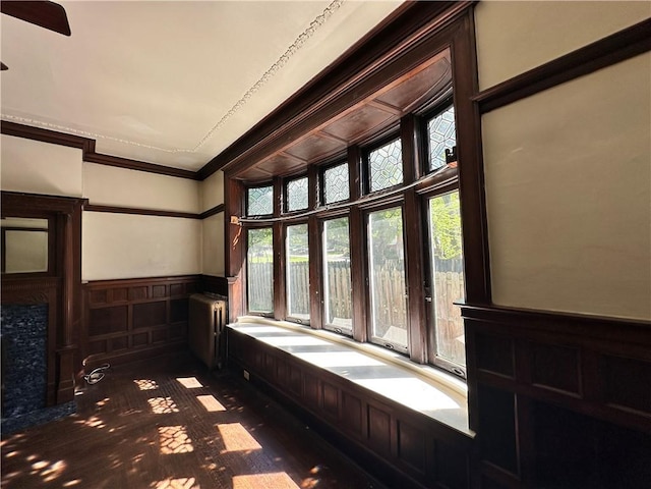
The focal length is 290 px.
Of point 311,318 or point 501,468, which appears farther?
point 311,318

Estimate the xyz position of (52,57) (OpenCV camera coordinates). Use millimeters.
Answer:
(-1997, -1364, 2084)

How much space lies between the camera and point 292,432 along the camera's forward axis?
2.50m

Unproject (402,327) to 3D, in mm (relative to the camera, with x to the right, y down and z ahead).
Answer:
(664, 717, 2465)

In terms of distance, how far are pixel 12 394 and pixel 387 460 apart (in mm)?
3559

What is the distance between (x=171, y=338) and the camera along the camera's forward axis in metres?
4.43

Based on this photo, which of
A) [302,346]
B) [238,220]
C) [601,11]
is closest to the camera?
[601,11]

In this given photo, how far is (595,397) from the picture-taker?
1092mm

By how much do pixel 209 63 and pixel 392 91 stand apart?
4.57 feet

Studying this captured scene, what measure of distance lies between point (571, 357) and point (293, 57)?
2.42 metres

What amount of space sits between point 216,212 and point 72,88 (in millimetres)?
2204

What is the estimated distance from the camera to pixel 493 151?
1.40m

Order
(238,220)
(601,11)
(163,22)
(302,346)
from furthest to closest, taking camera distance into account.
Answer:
(238,220) > (302,346) > (163,22) > (601,11)

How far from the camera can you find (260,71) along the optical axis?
2.29 metres

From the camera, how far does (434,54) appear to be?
5.45 feet

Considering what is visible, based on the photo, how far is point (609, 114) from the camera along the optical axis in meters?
1.07

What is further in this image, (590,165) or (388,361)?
(388,361)

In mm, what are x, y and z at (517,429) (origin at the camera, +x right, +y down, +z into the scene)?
(858, 827, 1276)

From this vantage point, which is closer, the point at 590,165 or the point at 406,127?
the point at 590,165

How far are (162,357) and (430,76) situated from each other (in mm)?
4878

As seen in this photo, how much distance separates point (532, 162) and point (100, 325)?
5029 mm

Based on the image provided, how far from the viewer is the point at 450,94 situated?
201 cm

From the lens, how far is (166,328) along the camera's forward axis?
439 centimetres
